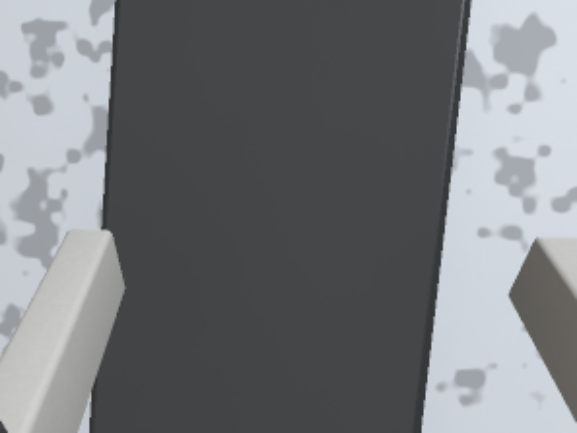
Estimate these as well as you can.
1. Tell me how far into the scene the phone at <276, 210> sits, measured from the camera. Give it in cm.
About 9.3 cm
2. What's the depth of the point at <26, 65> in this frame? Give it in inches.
About 4.1 in
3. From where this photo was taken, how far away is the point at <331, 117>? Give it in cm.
About 9.0 cm
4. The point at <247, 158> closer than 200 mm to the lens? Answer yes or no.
Yes
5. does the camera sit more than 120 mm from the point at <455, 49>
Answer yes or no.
No
